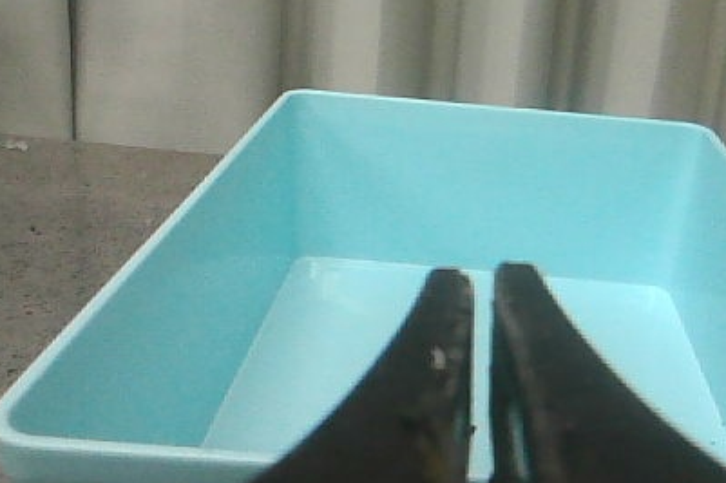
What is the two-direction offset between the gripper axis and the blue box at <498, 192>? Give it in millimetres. The gripper should go 15 mm right and 144 mm down.
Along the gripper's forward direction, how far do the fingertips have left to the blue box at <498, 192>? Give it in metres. Roughly 0.361 m ahead of the tips.
